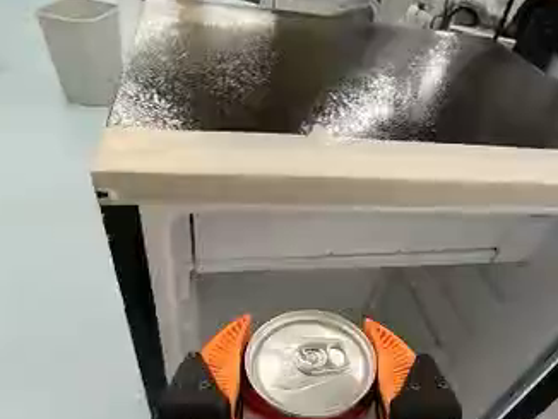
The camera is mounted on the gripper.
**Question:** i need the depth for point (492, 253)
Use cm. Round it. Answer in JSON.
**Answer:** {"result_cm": 43}

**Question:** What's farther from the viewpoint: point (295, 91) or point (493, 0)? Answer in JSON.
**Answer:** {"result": "point (493, 0)"}

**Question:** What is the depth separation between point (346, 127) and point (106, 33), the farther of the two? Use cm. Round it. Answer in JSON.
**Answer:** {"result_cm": 161}

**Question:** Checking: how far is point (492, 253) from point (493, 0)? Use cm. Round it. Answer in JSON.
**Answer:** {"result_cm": 232}

